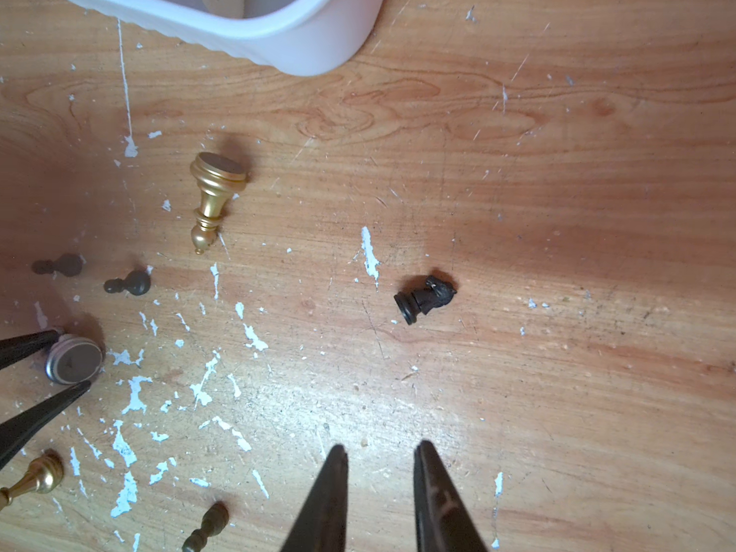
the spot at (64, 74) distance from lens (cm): 23.8
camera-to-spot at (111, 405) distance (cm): 25.0
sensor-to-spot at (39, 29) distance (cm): 24.0
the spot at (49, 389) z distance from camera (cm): 26.4
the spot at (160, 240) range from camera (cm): 22.9
